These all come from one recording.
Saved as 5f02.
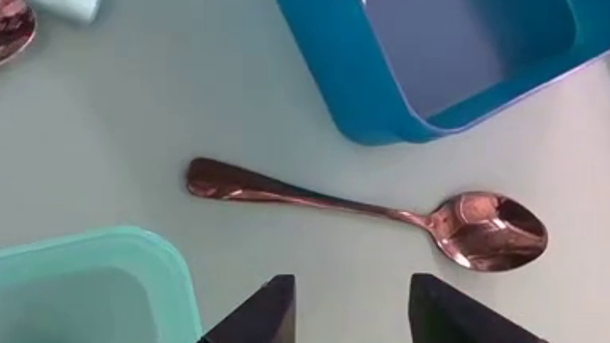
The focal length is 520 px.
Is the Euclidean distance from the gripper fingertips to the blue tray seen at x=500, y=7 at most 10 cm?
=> no
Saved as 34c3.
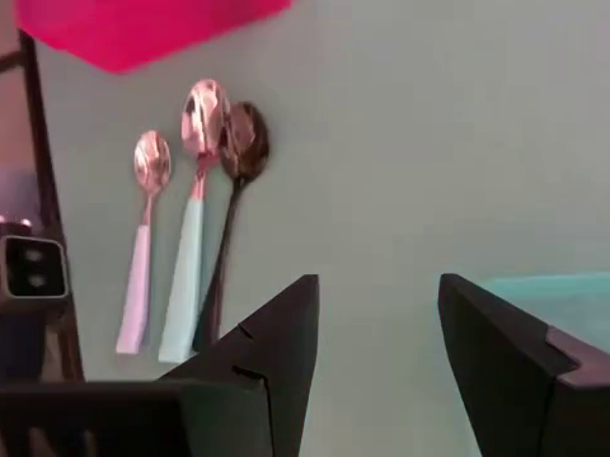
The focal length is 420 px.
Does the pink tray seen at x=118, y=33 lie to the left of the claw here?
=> yes
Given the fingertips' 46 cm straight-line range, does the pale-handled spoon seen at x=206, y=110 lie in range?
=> yes
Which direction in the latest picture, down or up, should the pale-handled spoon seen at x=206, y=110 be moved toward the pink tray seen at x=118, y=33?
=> up
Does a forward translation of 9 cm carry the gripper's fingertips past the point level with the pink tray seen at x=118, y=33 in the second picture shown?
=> no
